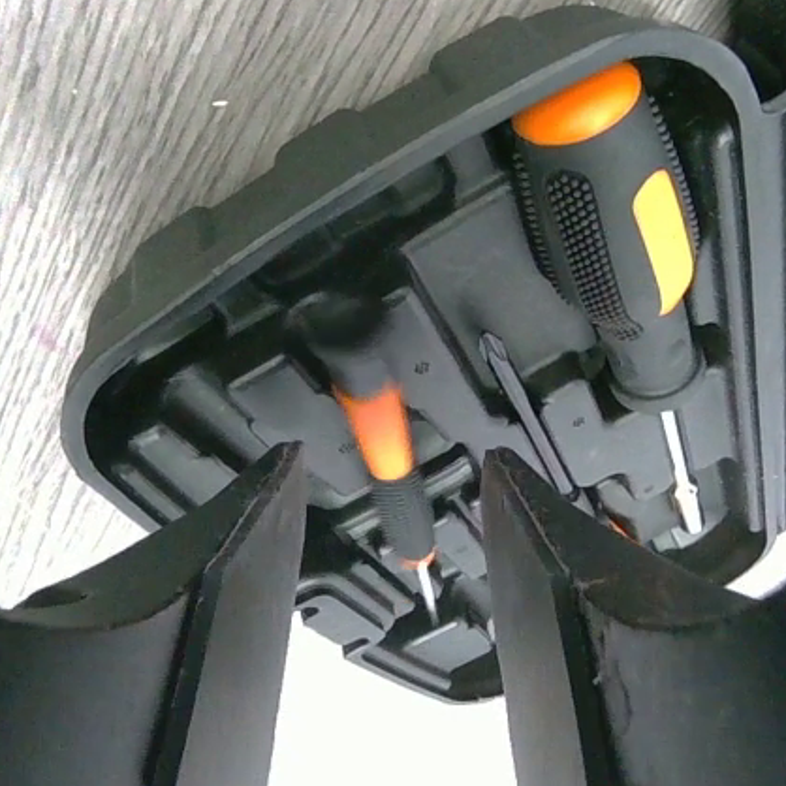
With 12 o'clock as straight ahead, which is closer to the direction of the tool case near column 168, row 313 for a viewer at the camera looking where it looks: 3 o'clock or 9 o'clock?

9 o'clock

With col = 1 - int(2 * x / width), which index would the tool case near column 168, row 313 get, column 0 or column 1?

column 1

